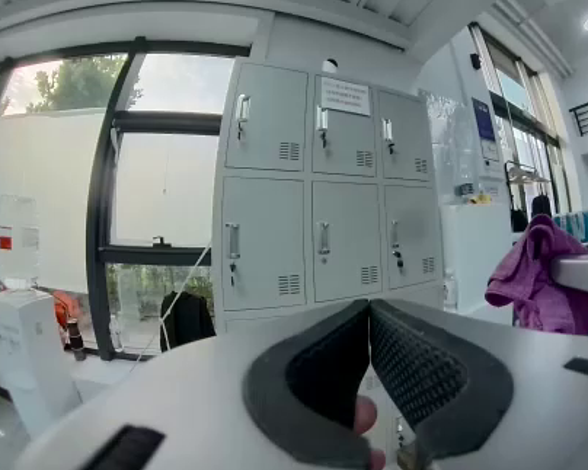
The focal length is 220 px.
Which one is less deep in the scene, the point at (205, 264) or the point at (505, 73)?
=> the point at (205, 264)
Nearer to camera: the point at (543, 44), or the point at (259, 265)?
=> the point at (259, 265)
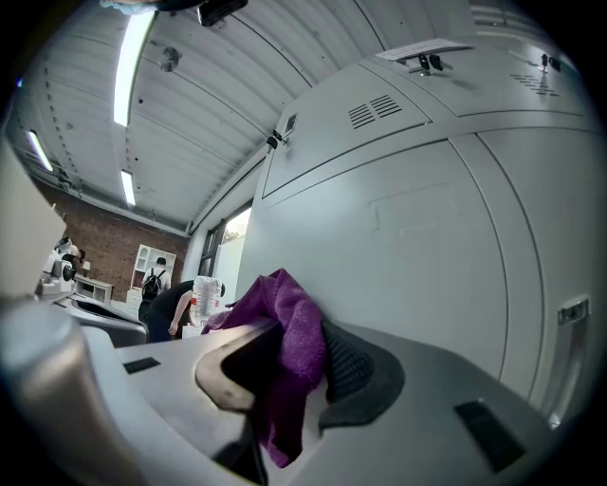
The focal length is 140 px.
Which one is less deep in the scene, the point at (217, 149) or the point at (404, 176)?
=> the point at (404, 176)
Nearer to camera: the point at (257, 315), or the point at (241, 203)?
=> the point at (257, 315)
